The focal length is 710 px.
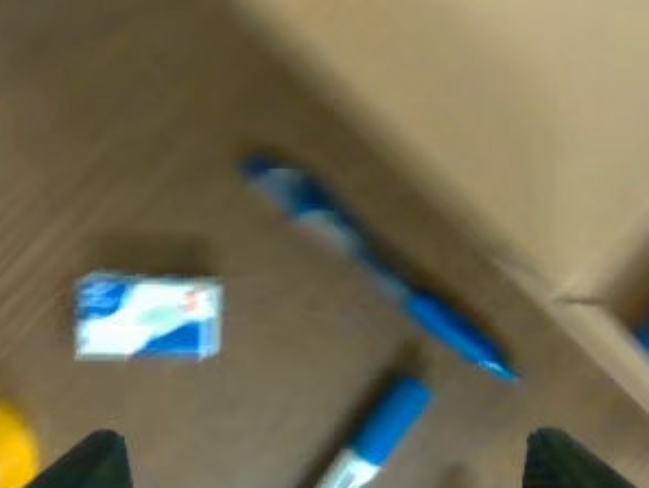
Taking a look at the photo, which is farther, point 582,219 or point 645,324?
point 645,324

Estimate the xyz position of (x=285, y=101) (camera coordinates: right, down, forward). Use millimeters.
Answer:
(-16, -58, 289)

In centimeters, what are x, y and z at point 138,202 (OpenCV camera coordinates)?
(-7.7, -1.7, 29.5)

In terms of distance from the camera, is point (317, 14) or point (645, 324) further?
point (645, 324)

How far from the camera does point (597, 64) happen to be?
0.641ft

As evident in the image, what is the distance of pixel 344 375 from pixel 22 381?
0.450 ft

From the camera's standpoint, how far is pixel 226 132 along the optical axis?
29.1 centimetres

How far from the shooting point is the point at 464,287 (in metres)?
0.298

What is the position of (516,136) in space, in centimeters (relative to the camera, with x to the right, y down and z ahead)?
(5.4, -3.0, 19.8)

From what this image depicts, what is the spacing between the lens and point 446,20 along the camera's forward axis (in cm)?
20.2

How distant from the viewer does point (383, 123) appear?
204 millimetres

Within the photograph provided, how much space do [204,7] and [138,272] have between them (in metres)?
0.112

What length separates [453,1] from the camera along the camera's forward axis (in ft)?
0.662

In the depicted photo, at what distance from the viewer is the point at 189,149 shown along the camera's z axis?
292 mm

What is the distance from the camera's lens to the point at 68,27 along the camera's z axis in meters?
0.286

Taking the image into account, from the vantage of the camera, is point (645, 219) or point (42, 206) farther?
point (42, 206)

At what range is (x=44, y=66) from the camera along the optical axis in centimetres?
28.8

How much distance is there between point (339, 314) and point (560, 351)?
9.5 centimetres

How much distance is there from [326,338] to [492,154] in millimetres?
130

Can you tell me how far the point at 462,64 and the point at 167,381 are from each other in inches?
7.28

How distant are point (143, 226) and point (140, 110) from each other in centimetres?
4.8
